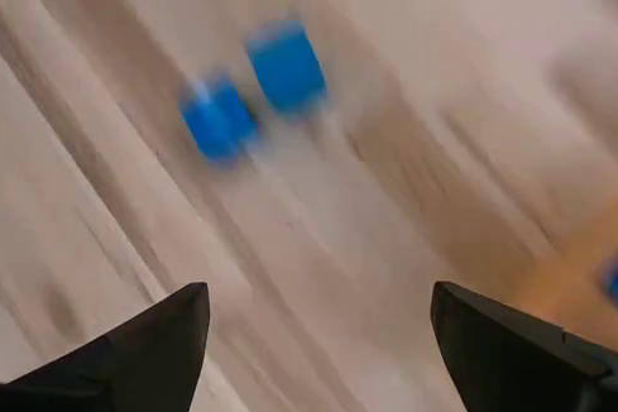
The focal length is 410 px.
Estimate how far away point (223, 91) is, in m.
0.222
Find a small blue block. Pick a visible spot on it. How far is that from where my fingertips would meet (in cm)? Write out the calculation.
Where the fingertips would meet: pixel (326, 298), depth ≈ 10.9 cm
Small blue block: pixel (284, 62), depth ≈ 19.5 cm
Ahead = object depth - fingertip depth = 19.5 - 10.9 = 8.6 cm
Right of the fingertips ≈ -1.1 cm
Down from the fingertips ≈ -9.7 cm
Straight-line distance = √(ahead² + right² + down²) = √(8.6² + (-1.1)² + (-9.7)²) = 13.0 cm
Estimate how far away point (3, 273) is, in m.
0.259
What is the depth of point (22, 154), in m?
0.259
